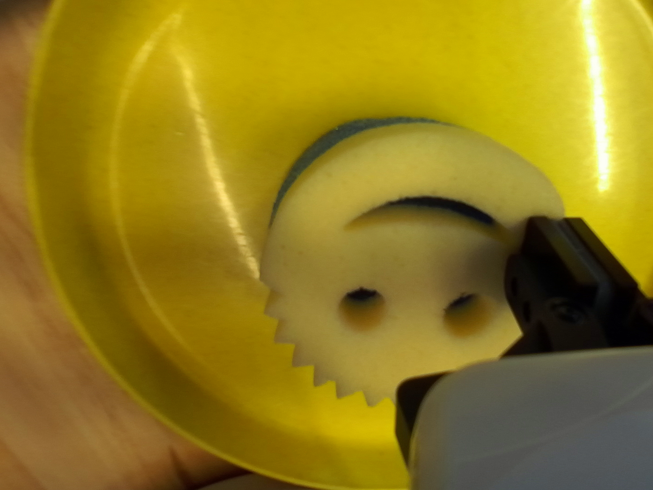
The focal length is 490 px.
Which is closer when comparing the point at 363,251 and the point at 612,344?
the point at 612,344

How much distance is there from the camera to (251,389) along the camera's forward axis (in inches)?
8.61

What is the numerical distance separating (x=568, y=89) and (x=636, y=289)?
0.09 meters

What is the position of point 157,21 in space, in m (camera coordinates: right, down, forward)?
(-0.052, -0.070, 0.157)

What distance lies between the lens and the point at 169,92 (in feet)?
0.55

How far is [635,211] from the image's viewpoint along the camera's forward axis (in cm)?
18.5

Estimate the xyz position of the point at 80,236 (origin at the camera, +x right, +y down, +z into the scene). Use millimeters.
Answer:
(-87, -3, 179)

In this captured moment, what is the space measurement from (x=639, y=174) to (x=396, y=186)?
0.349 feet

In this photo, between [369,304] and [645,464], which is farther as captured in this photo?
[369,304]

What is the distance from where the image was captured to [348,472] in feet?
0.73

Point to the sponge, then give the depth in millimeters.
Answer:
(333, 263), 153 millimeters

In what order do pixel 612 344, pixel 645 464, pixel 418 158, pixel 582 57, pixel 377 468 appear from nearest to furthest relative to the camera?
pixel 645 464 → pixel 612 344 → pixel 418 158 → pixel 582 57 → pixel 377 468

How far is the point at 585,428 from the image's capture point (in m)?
0.06

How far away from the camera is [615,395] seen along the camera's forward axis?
0.07 metres

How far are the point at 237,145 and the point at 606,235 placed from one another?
148 millimetres

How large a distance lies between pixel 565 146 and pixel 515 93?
2.9cm

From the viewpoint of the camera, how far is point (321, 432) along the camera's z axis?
228 mm

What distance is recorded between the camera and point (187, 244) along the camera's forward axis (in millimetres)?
189
